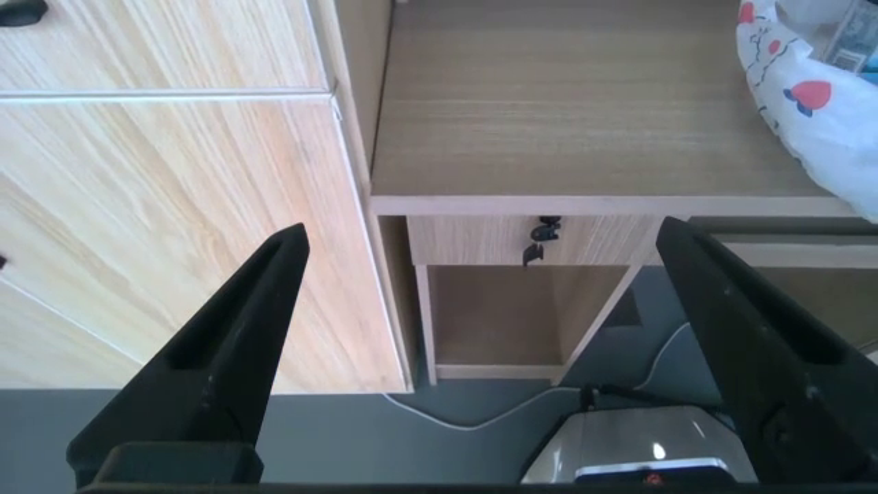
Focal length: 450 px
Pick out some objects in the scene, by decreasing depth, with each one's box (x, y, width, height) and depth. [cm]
wooden cabinet: [372, 0, 506, 381], 43.8 cm
white plastic bag: [737, 0, 141, 222], 36.3 cm
wooden cabinet: [0, 0, 413, 392], 35.8 cm

